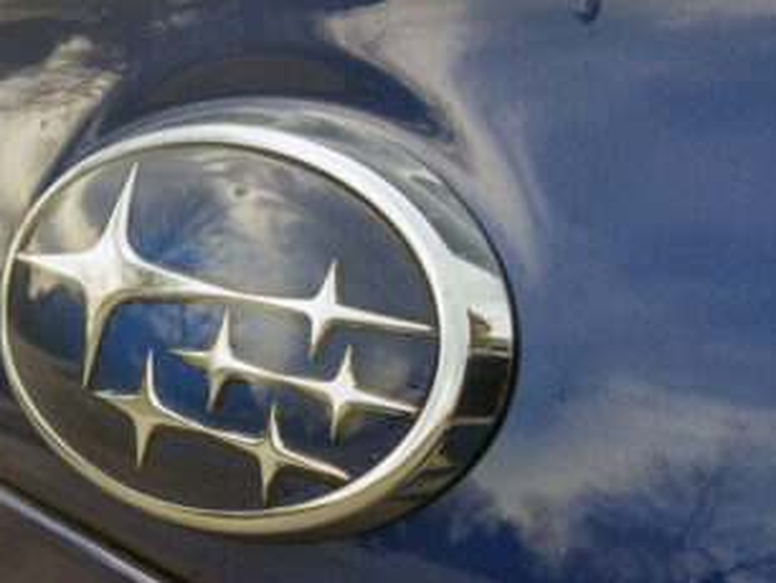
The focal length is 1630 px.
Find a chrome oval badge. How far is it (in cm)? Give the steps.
Location: (254, 328)
Edges: (1, 292), (508, 368)
Size in pixels = √((508 − 1)² + (368 − 292)²) = 513 px
Actual size ≈ 13.7 cm
Depth = focal length × actual size ÷ size in pixels = 1630 × 13.7 ÷ 513 = 43.5 cm
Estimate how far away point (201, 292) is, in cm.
43.9
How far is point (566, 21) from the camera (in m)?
0.40
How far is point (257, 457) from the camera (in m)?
0.44
